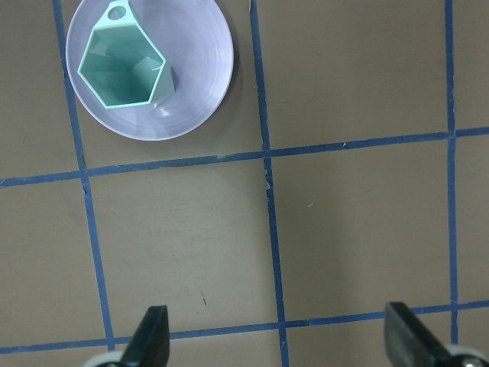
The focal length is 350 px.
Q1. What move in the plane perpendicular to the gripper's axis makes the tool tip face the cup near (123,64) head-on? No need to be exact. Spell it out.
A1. left by sixteen centimetres / up by seventeen centimetres

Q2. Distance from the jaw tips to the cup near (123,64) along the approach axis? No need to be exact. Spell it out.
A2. twenty-nine centimetres

